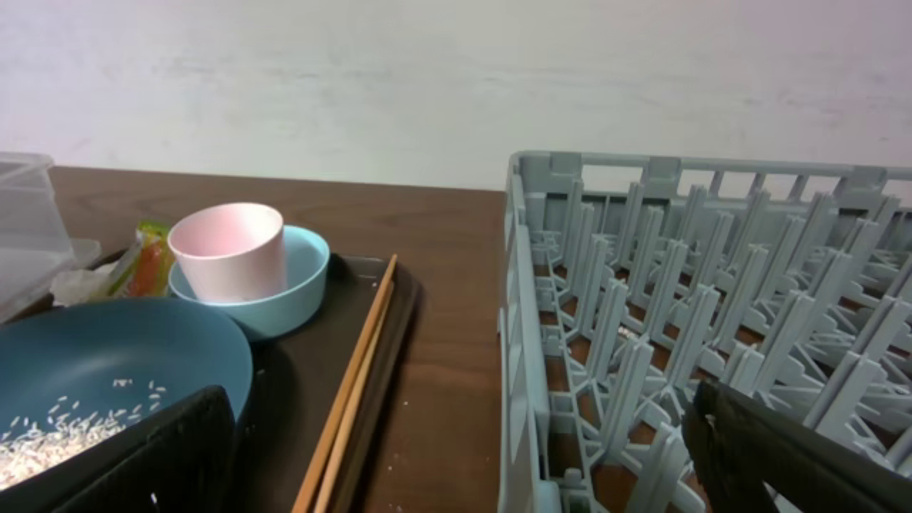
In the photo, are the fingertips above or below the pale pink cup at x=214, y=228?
The fingertips appear below the pale pink cup at x=214, y=228 in the photo.
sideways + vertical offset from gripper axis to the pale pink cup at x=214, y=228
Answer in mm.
The alignment correction needed for the pale pink cup at x=214, y=228 in the tool frame is 179 millimetres left and 54 millimetres down.
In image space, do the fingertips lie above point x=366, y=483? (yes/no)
Yes.
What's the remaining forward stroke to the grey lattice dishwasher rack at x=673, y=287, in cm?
21.9 centimetres along the approach axis.
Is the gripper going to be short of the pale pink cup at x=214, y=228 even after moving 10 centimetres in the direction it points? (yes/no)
Yes.
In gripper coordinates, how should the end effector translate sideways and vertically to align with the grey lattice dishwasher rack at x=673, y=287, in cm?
It's 15.7 centimetres right and 8.7 centimetres down in the gripper's frame.
